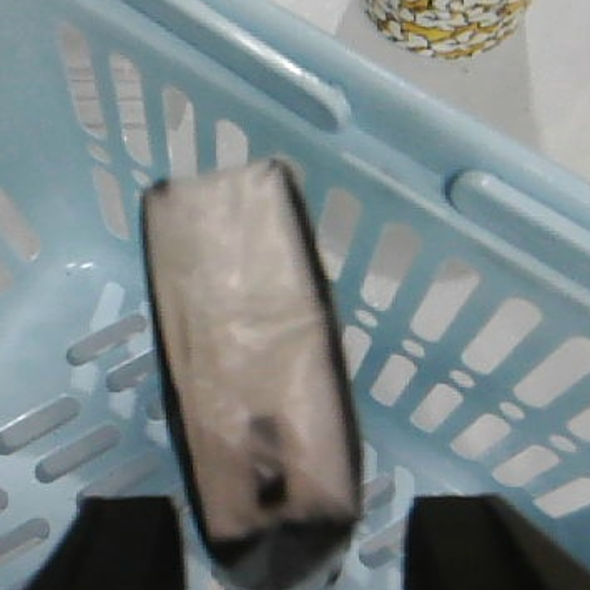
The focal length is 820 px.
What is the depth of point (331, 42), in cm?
20.1
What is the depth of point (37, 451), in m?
0.35
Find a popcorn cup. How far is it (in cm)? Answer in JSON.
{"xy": [442, 9], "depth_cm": 38.0}
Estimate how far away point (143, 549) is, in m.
0.10
